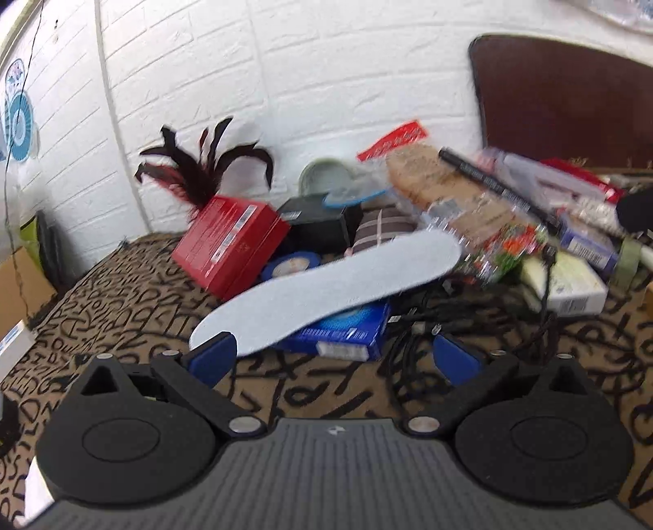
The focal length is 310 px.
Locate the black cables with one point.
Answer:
(461,322)

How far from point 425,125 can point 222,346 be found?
45.7 centimetres

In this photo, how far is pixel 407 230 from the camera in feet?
0.883

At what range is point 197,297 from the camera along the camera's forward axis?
0.305m

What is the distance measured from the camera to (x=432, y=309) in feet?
0.697

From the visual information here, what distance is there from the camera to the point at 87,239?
0.703 metres

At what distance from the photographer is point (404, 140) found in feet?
1.241

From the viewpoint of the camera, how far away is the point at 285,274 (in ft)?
0.912

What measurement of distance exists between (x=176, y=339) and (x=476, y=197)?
0.974ft

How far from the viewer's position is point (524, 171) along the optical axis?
29.3 centimetres

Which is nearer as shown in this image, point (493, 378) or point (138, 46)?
point (493, 378)

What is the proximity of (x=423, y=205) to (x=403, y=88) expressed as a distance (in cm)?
27.9

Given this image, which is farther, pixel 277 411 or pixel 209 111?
pixel 209 111

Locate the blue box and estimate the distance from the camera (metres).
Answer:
[347, 330], 0.200 metres

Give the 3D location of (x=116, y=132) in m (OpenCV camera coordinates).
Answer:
(-0.498, -0.308, 0.523)

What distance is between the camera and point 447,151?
280mm

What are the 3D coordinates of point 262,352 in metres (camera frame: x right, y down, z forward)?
(-0.054, 0.064, 0.221)

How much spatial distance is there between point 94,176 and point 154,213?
0.815 ft

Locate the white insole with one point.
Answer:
[327,288]

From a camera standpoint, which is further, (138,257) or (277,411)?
(138,257)

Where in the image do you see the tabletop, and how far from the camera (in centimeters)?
(135, 302), 32.3 centimeters
